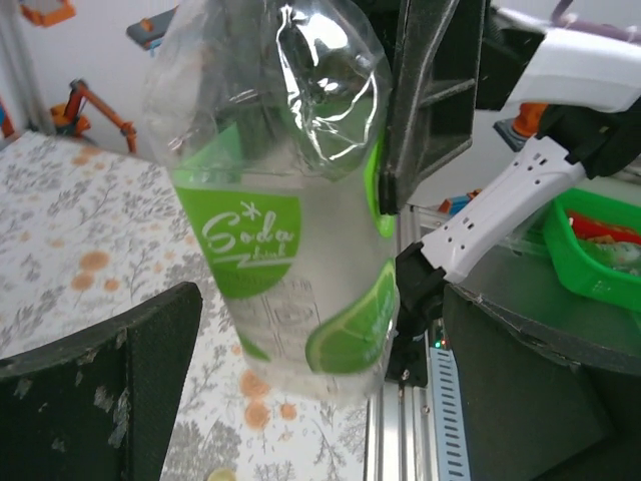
the point at (431, 377) depth estimate	557 mm
depth of the point at (129, 124)	800 mm
distance camera to the point at (433, 50)	110 mm
the point at (476, 429) camera distance	112 mm
measured depth of the point at (74, 184)	684 mm
depth at the point at (583, 320)	701 mm
